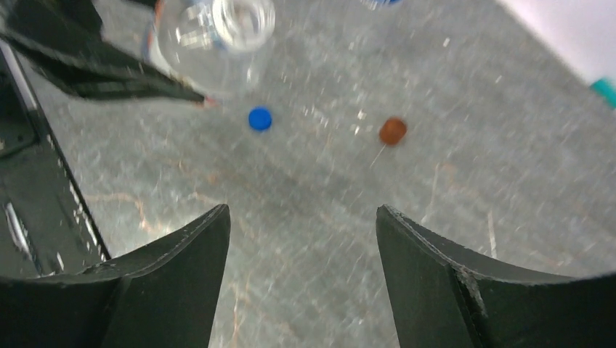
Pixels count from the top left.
How much approach distance remains between the fingertips and the blue cap located at [259, 116] in cm? Return JSON.
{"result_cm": 23.1}
From the wrist camera, does the blue cap located at [259, 116] show up left or right of the gripper? Return JSON.
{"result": "left"}
